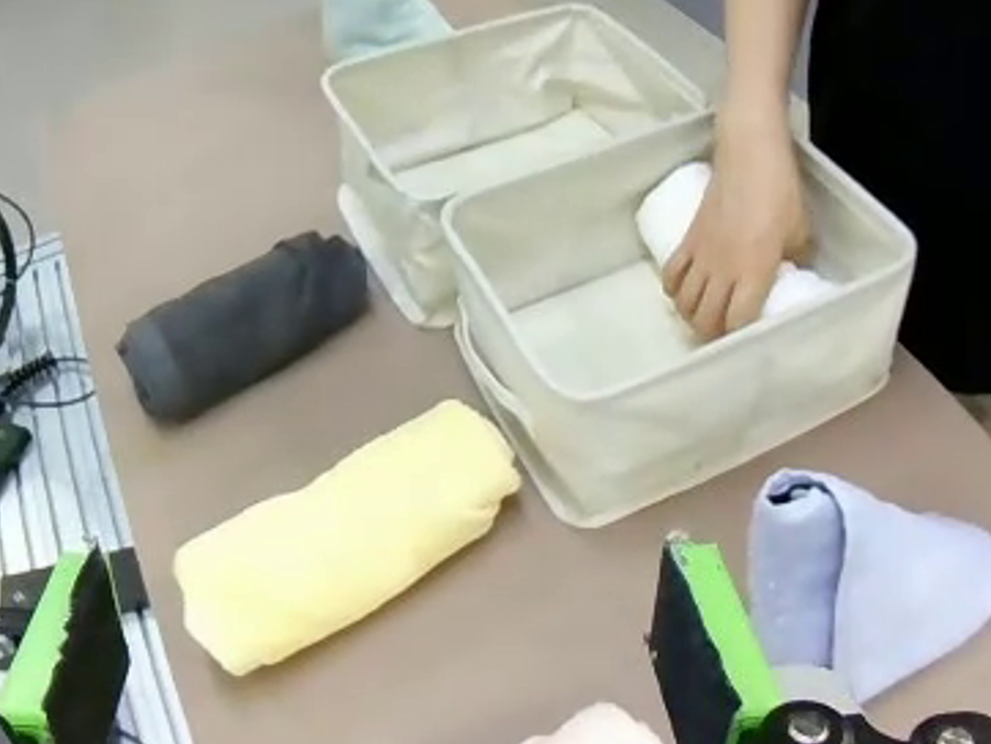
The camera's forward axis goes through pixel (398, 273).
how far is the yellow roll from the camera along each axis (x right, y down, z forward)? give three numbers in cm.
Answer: (-5.2, 17.6, 60.1)
